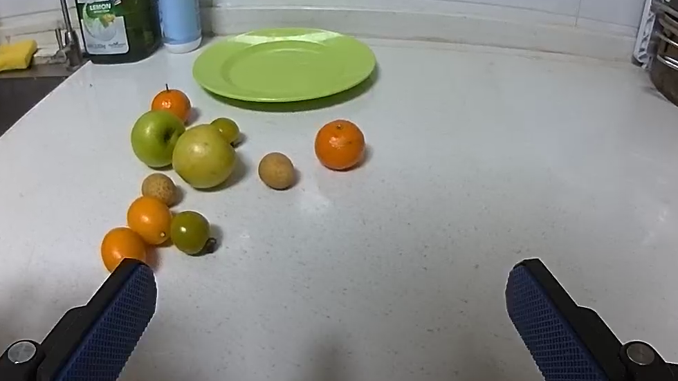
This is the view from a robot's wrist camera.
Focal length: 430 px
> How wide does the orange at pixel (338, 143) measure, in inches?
About 1.6 inches.
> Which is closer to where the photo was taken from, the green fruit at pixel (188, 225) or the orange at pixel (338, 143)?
The green fruit.
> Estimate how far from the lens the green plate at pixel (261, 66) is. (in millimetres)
About 535 millimetres.
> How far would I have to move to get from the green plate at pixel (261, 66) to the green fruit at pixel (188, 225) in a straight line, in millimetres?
About 305 millimetres.
